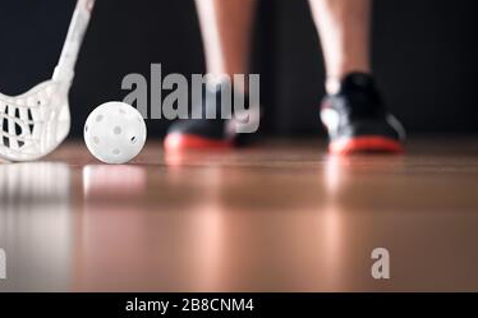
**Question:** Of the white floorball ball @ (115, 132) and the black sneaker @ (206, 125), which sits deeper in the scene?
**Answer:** I think the black sneaker.

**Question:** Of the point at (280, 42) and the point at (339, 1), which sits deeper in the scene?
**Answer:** I think the point at (280, 42).

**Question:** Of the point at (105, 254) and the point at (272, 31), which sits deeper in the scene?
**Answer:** I think the point at (272, 31).

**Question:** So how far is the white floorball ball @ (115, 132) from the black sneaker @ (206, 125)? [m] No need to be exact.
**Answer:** The distance is about 0.4 meters.

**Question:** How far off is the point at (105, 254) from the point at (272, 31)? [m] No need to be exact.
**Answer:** approx 1.7 meters

